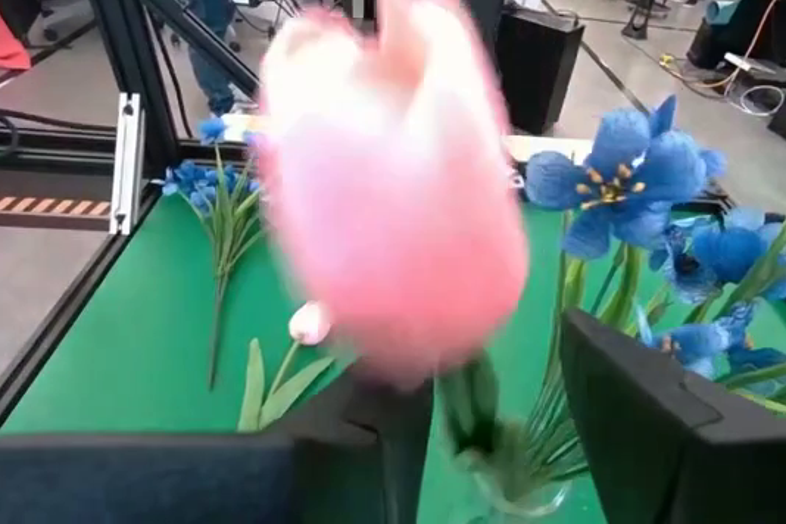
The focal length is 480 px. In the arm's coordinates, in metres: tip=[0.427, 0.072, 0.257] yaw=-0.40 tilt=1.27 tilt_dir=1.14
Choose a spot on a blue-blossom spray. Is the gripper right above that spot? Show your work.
Blue-blossom spray: at (668, 186)
Spot straight below the gripper: below the image
Gap right in the image ≈ 0.032 m
Gap up in the image ≈ 0.011 m
Image right, in the arm's axes = (cos(yaw), sin(yaw)) = (cos(-0.40), sin(-0.40)) = (0.921, -0.389)
Image up, in the arm's axes = (-sin(yaw), cos(yaw)) = (0.389, 0.921)
Move = gap right · image right + gap up · image up = 0.032 · (0.921, -0.389) + 0.011 · (0.389, 0.921) = (0.034, -0.002) m
Goal = tip + move = (0.427, 0.072) + (0.034, -0.002) = (0.461, 0.070) m
Distance to move = √(0.034² + (-0.002)²) = 0.034 m
Lined up (within 0.02 m)? 0.034 ≥ 0.02, so no
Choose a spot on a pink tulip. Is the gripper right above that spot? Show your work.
Pink tulip: at (396, 200)
Spot straight below the gripper: below the image
Gap right in the image ≈ -0.022 m
Gap up in the image ≈ -0.017 m, after correcting for the viewing angle (in raw pixels, the point is above the landing spot)
Image right, in the arm's axes = (cos(yaw), sin(yaw)) = (cos(-0.40), sin(-0.40)) = (0.921, -0.389)
Image up, in the arm's axes = (-sin(yaw), cos(yaw)) = (0.389, 0.921)
Move = gap right · image right + gap up · image up = -0.022 · (0.921, -0.389) + (-0.017) · (0.389, 0.921) = (-0.027, -0.007) m
Goal = tip + move = (0.427, 0.072) + (-0.027, -0.007) = (0.400, 0.065) m
Distance to move = √((-0.027)² + (-0.007)²) = 0.028 m
Lined up (within 0.02 m)? 0.028 ≥ 0.02, so no
